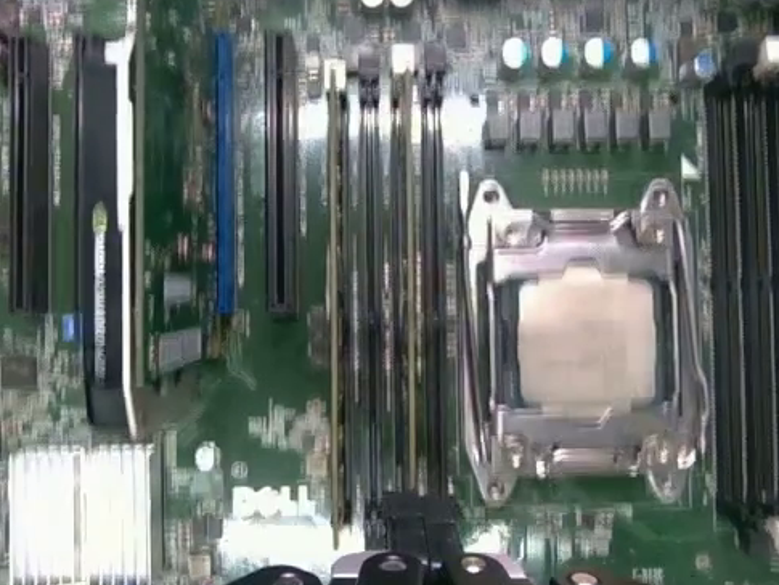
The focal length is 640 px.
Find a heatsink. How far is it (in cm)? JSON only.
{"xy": [77, 500], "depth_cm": 19.6}
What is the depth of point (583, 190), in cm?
20.8
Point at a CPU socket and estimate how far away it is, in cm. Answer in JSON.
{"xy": [583, 381], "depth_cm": 20.0}
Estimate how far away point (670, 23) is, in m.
0.210
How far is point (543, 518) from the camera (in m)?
0.205
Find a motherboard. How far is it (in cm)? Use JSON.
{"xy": [294, 203], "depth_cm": 20.6}
